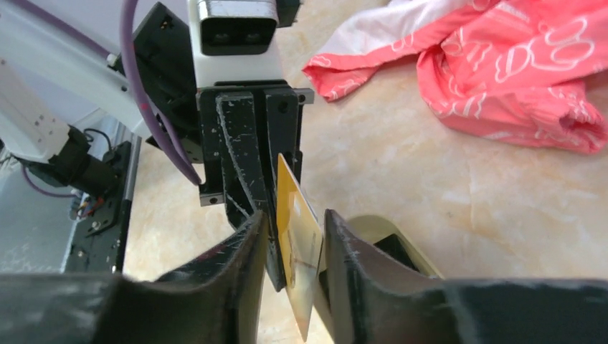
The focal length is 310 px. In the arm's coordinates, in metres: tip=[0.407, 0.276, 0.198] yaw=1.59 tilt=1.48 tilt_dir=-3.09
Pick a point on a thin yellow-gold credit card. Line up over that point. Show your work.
Thin yellow-gold credit card: at (300, 234)
Where the gripper would land: (376, 297)
Gap right in the picture ≈ -0.002 m
Gap up in the picture ≈ -0.005 m (measured in the arm's xy plane; from this camera angle, the point appears above the landing spot)
Picture right, in the arm's axes = (cos(yaw), sin(yaw)) = (cos(1.59), sin(1.59)) = (-0.019, 1.000)
Picture up, in the arm's axes = (-sin(yaw), cos(yaw)) = (-1.000, -0.019)
Move = gap right × picture right + gap up × picture up = -0.002 × (-0.019, 1.000) + (-0.005) × (-1.000, -0.019) = (0.005, -0.002) m
Goal = tip + move = (0.407, 0.276) + (0.005, -0.002) = (0.412, 0.274) m
Length of the move = √(0.005² + (-0.002)²) = 0.005 m
Lined up before the move (within 0.02 m)? 0.005 < 0.02, so yes
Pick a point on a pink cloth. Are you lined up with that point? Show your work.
Pink cloth: at (510, 51)
Where the gripper would land: (376, 297)
Gap right in the picture ≈ 0.161 m
Gap up in the picture ≈ 0.173 m
Picture right, in the arm's axes = (cos(yaw), sin(yaw)) = (cos(1.59), sin(1.59)) = (-0.019, 1.000)
Picture up, in the arm's axes = (-sin(yaw), cos(yaw)) = (-1.000, -0.019)
Move = gap right × picture right + gap up × picture up = 0.161 × (-0.019, 1.000) + 0.173 × (-1.000, -0.019) = (-0.176, 0.158) m
Goal = tip + move = (0.407, 0.276) + (-0.176, 0.158) = (0.231, 0.434) m
Length of the move = √((-0.176)² + 0.158²) = 0.237 m
Lined up (within 0.02 m)? 0.237 ≥ 0.02, so no
